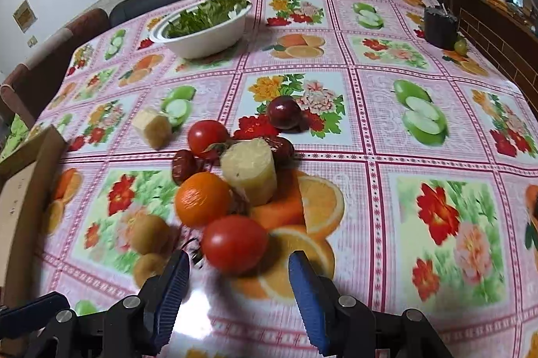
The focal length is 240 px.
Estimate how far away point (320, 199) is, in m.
0.147
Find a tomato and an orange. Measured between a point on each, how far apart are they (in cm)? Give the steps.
Tomato: at (234, 242), depth: about 11.7 cm
Orange: at (204, 198), depth: about 13.3 cm
Gap across the image: about 2.7 cm
Depth gap = 13.3 - 11.7 = 1.6 cm
Straight-line distance = sqrt(gap across the image^2 + depth gap^2) = sqrt(2.7^2 + 1.6^2) = 3.1 cm
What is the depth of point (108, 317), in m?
0.066
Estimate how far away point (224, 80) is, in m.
0.245
